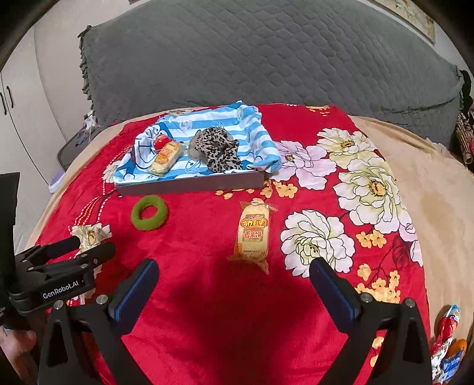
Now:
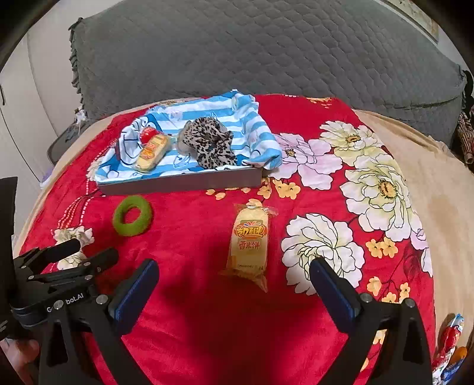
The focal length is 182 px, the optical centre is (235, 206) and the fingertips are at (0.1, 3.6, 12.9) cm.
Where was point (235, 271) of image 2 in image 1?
[241, 256]
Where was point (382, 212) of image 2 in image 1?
[372, 208]
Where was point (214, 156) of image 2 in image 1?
[223, 161]
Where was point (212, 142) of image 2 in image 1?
[221, 149]
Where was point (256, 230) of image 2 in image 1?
[259, 222]
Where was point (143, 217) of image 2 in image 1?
[160, 213]
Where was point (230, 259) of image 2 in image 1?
[236, 246]
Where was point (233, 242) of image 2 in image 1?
[239, 232]
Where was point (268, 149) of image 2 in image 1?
[269, 155]
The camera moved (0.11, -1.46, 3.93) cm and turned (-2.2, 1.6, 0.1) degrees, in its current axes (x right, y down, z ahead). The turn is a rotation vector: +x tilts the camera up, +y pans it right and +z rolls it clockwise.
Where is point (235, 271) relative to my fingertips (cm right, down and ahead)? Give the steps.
In image 1: (241, 256)
Lens distortion: too large to triangulate
Estimated depth: about 17.8 cm
Right of the camera: about 0.0 cm
Down from the camera: about 6.6 cm
From the fingertips = (right, down, depth) - fingertips = (0.0, 6.6, 17.8) - (0.1, 3.6, 12.9) = (-0.1, 3.0, 4.9) cm
If I closed now, would that point be between the fingertips? no
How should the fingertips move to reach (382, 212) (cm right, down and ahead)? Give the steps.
In image 1: (372, 208)
Lens distortion: too large to triangulate
Estimated depth: about 19.9 cm
Right of the camera: about 21.2 cm
Down from the camera: about 0.8 cm
From the fingertips = (right, down, depth) - fingertips = (21.2, 0.8, 19.9) - (0.1, 3.6, 12.9) = (21.1, -2.8, 7.0) cm
If I closed now, would that point be between the fingertips? no
